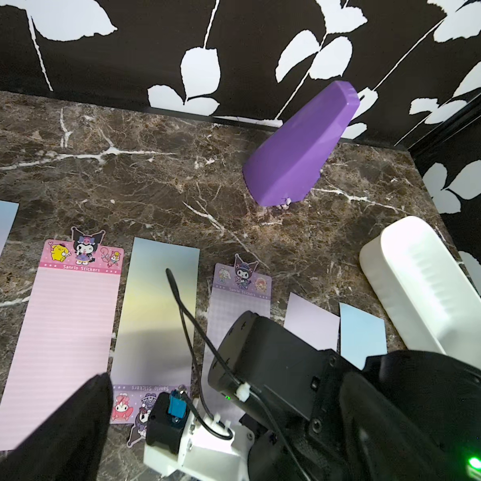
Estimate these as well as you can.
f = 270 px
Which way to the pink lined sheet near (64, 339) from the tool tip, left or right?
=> My answer: left.
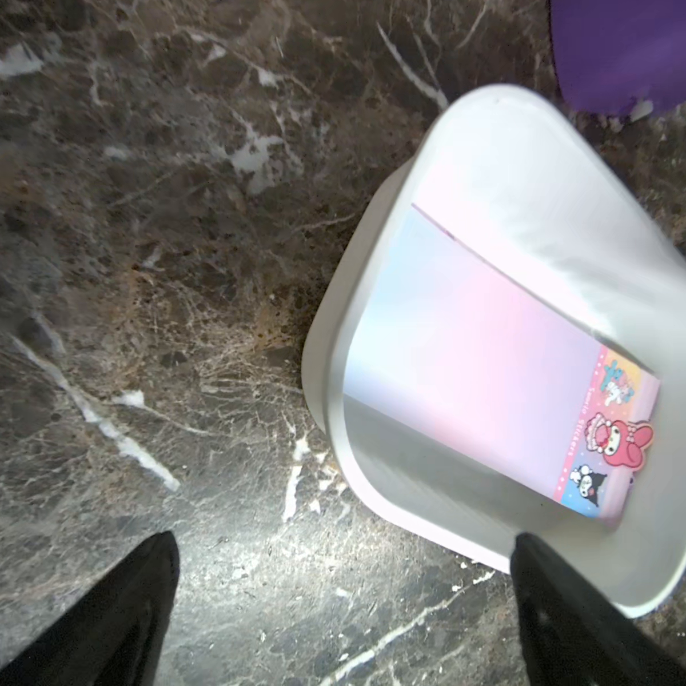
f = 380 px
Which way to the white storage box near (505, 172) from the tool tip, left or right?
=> My answer: right.
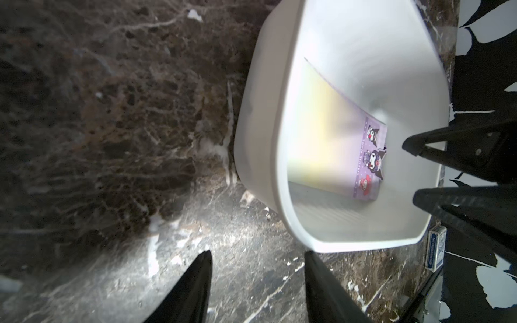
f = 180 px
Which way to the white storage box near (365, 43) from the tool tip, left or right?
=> My answer: right.
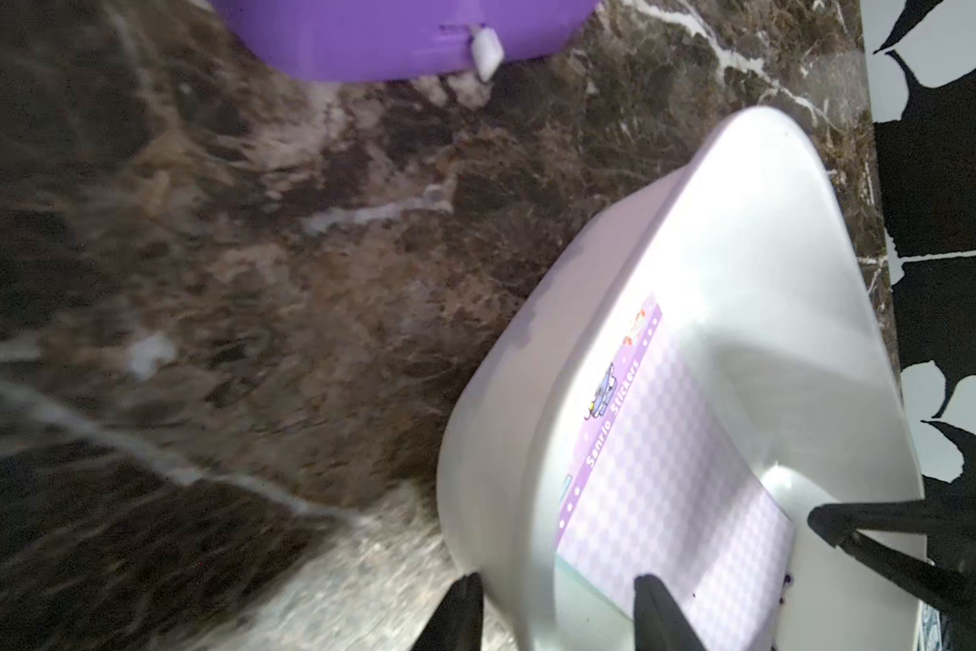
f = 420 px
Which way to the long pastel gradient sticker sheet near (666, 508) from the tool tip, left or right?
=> My answer: right.
